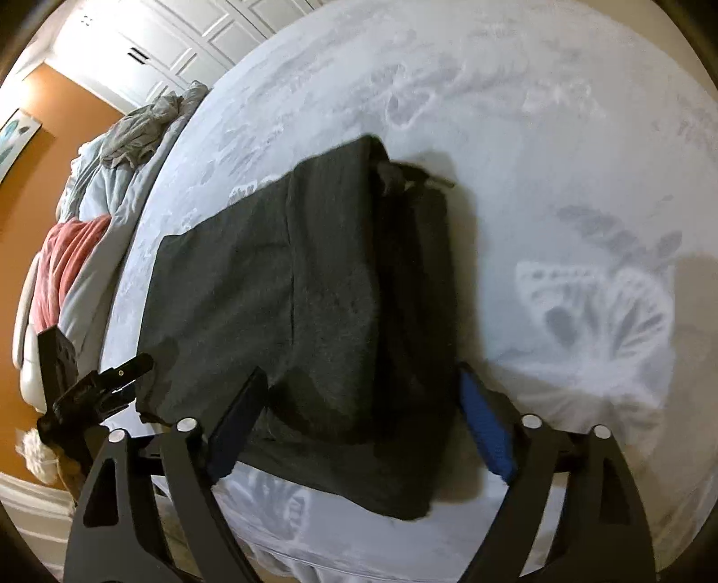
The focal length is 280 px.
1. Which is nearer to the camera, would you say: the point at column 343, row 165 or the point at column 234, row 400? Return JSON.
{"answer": "point at column 234, row 400"}
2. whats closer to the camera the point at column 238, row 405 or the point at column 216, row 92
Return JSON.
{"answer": "point at column 238, row 405"}
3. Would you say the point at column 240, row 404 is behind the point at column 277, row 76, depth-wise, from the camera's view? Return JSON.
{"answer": false}
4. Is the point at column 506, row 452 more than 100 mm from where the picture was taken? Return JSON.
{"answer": false}
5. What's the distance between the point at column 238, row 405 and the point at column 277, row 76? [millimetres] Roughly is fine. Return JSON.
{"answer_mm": 588}
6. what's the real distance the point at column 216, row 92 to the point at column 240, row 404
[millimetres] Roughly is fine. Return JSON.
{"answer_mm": 1285}
